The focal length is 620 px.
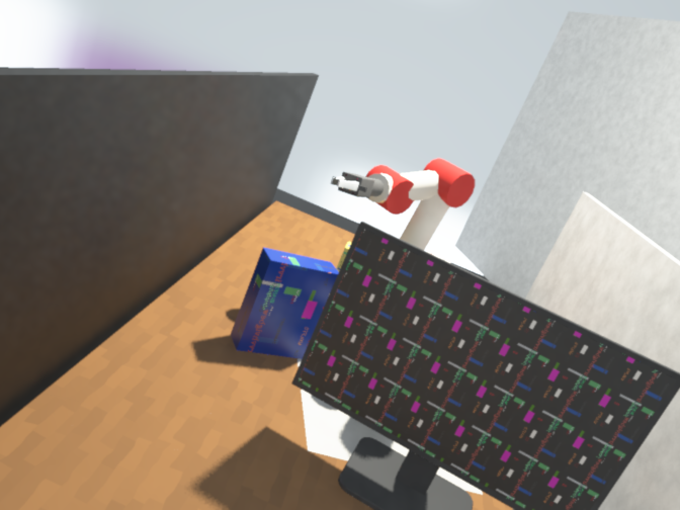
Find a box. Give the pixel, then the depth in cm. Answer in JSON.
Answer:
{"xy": [282, 304], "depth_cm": 123.8}

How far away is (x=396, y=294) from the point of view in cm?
97.6

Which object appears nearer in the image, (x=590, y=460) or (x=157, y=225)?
(x=590, y=460)

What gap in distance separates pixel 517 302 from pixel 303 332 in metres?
0.508

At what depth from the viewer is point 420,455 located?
1.019m

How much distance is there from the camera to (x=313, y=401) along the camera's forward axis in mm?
1188

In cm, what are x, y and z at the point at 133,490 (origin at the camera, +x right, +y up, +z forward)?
(-27.7, -31.6, 81.9)

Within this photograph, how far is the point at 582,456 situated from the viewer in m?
0.937

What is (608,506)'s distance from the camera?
1236mm

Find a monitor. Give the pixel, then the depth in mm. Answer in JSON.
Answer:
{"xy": [473, 387], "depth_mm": 968}

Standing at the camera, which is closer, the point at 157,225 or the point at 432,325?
the point at 432,325

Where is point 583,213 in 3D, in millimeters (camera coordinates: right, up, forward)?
(817, 141, 2111)

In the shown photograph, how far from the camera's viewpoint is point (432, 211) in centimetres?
170.3

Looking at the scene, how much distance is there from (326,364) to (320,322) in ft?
0.243

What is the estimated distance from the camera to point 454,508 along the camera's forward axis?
1.042 meters

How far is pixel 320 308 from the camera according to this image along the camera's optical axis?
4.190ft

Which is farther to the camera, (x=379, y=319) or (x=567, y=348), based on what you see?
(x=379, y=319)

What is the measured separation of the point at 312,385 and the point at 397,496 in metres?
0.225

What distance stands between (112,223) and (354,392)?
0.477 metres
